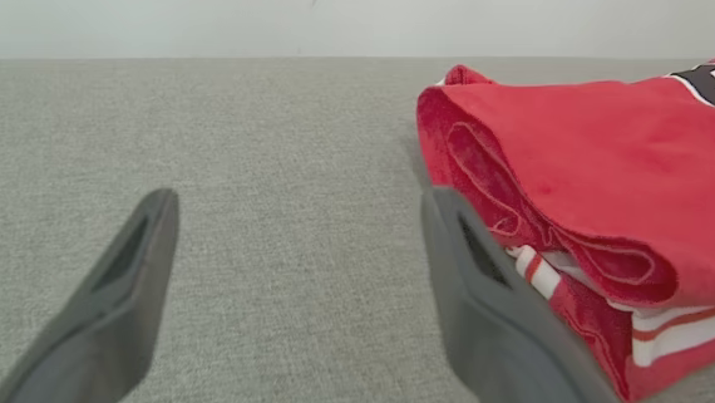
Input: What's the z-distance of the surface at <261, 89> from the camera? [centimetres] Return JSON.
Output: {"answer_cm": 36.4}
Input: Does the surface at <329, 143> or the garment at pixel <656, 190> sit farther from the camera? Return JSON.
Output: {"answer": "surface at <329, 143>"}
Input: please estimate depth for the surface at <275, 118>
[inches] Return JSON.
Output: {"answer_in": 13.0}
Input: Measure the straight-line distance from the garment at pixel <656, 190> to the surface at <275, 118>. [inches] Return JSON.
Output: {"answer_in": 7.2}
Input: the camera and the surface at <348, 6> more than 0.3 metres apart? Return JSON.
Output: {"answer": true}
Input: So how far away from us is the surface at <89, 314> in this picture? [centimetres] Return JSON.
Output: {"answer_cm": 7.5}
